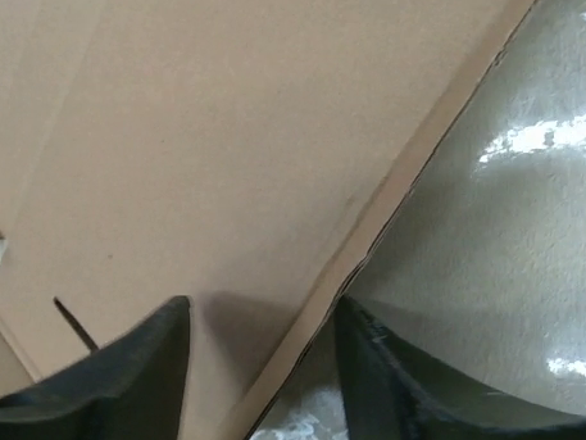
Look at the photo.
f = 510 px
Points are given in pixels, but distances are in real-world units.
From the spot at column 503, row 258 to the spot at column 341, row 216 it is 46 millimetres.
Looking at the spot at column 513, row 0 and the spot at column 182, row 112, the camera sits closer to the spot at column 513, row 0.
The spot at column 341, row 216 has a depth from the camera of 151 millimetres.
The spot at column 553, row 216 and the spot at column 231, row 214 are 93 millimetres apart.
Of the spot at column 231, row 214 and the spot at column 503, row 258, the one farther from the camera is the spot at column 231, row 214.
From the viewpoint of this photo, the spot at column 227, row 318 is 167 millimetres away.
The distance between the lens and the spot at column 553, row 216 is 132 millimetres.
